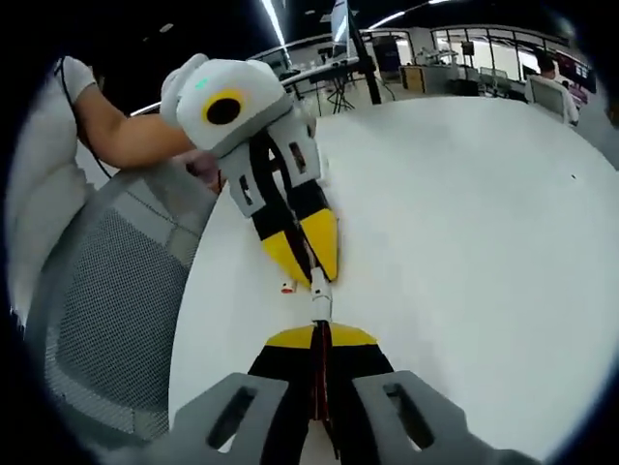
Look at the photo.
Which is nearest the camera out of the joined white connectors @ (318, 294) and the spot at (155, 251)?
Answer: The joined white connectors @ (318, 294).
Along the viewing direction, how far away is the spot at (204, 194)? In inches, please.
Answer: 12.7 in.
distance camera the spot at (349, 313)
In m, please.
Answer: 0.132 m.
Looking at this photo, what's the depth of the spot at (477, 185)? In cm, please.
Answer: 17.1 cm.
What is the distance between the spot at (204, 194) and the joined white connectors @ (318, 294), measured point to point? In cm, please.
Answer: 29.7 cm.
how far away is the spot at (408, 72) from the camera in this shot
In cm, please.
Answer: 314.6 cm.
